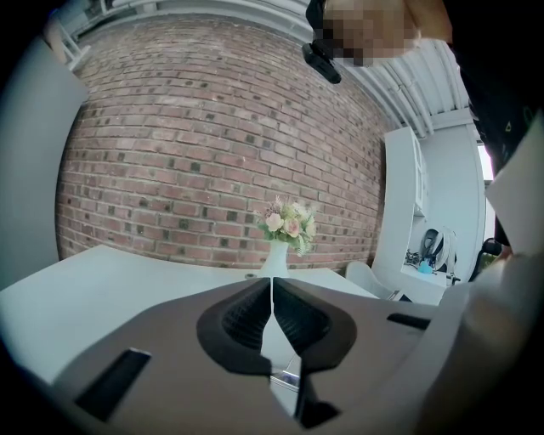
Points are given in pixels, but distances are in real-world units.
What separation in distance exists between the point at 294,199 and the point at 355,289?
540 mm

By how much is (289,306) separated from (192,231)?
53.2 centimetres

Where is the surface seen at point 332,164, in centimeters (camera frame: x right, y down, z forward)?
(37.6, -31.3, 71.3)

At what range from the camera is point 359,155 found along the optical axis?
0.808 m

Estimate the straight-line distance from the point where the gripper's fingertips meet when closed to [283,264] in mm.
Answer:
284

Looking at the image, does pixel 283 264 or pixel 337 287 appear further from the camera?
pixel 337 287

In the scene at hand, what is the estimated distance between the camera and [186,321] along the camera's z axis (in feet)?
0.134

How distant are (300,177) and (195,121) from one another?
56.5 cm

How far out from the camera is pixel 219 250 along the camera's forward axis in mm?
533

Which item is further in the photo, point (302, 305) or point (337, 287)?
point (337, 287)

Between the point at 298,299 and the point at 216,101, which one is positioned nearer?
the point at 298,299

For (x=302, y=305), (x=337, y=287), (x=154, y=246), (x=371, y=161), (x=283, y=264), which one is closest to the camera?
(x=302, y=305)

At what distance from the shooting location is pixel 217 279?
42.4 centimetres

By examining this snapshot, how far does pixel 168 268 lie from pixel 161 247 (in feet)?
0.354

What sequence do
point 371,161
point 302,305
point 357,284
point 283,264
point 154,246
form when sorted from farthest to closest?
point 371,161
point 357,284
point 154,246
point 283,264
point 302,305

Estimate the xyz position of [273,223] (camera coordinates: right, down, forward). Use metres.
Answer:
(0.005, 0.018, 0.295)

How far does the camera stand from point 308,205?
26.58 inches

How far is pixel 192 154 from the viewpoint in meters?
0.453

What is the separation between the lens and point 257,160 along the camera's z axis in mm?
555

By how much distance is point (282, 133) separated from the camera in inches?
22.90

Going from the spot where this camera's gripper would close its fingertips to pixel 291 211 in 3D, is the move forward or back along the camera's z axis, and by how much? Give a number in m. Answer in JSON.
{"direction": "forward", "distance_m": 0.208}

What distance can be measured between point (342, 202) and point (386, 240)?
0.558 meters

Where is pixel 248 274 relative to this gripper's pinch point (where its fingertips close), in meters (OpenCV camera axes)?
(-0.106, 0.204, 0.412)

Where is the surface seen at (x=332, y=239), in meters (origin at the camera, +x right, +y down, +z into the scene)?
(0.393, 0.152, 0.769)

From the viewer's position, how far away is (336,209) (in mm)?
753

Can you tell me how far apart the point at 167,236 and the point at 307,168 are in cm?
74.1

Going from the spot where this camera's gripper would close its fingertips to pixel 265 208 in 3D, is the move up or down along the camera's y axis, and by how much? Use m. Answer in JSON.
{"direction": "up", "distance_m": 0.085}
